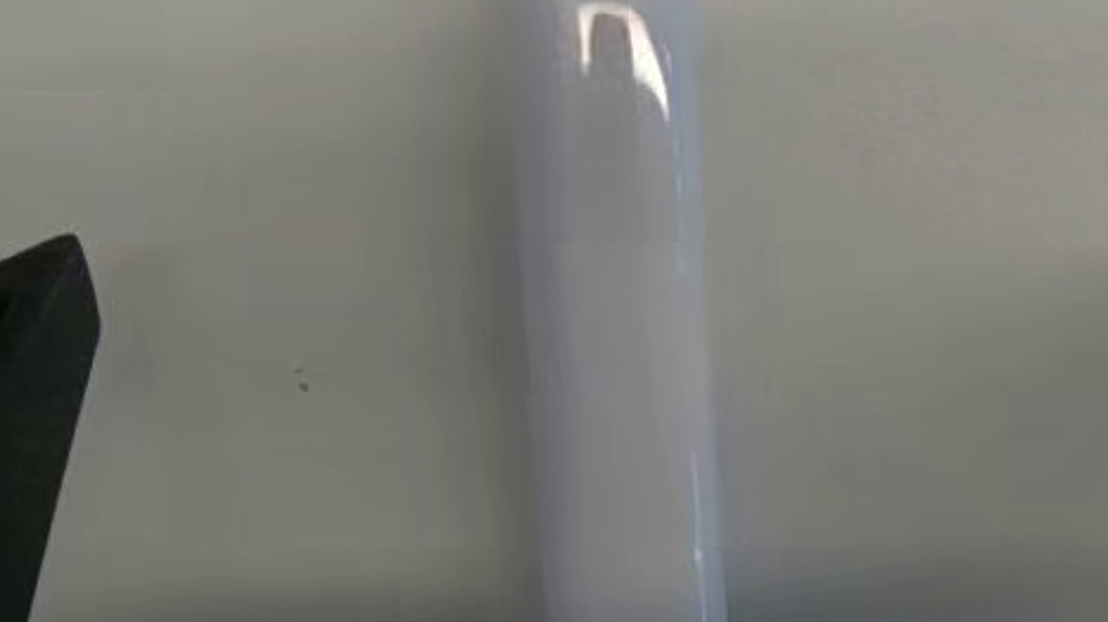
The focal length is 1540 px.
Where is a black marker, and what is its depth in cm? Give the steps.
Position in the image: (610, 316)
Edges: (521, 285), (704, 275)
Size in the image = sqrt((704 - 521)**2 + (285 - 275)**2) = 183 px
Actual size ~ 1.7 cm
Distance from the camera = focal length * actual size / size in the image = 1540 * 1.7 / 183 = 14.3 cm
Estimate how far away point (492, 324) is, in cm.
14.8
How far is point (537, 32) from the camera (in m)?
0.141
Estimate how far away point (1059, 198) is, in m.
0.145
